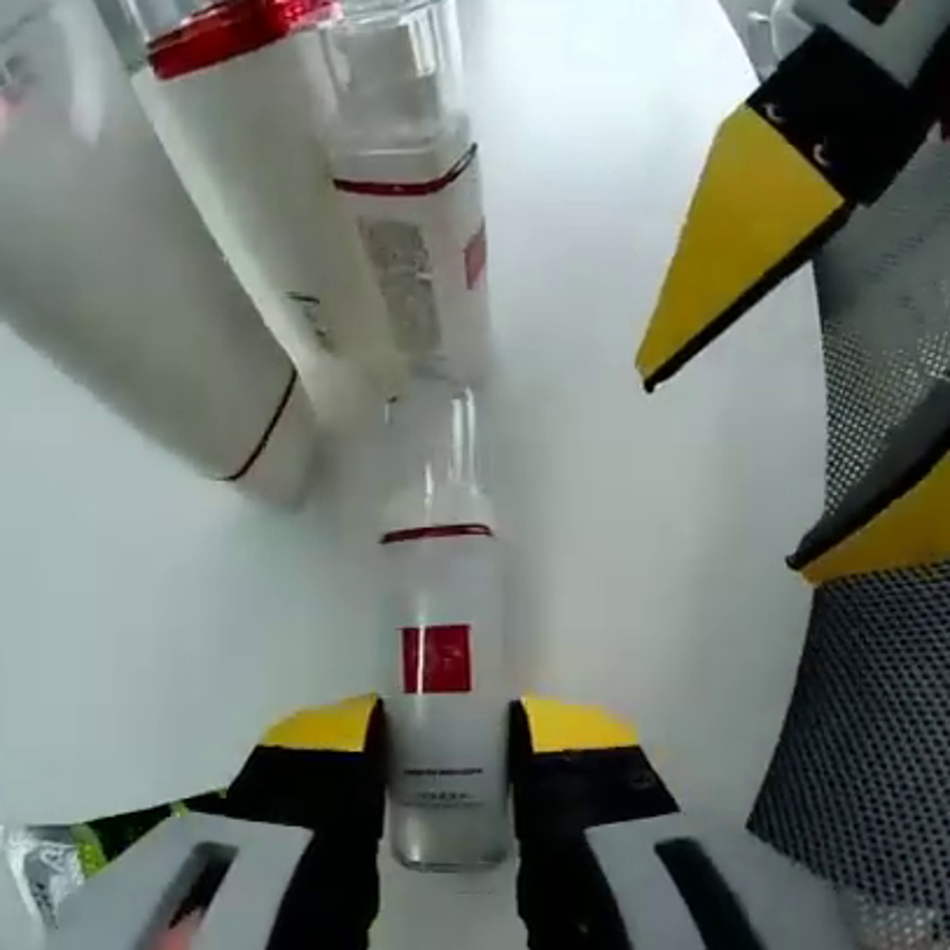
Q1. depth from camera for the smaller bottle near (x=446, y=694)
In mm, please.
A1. 101 millimetres

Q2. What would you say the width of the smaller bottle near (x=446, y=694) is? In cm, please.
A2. 2.7 centimetres

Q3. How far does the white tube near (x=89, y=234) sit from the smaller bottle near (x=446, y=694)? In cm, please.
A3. 11.4 centimetres

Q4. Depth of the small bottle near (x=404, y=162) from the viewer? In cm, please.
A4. 8.4 centimetres

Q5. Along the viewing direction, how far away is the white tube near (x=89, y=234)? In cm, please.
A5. 6.0 centimetres

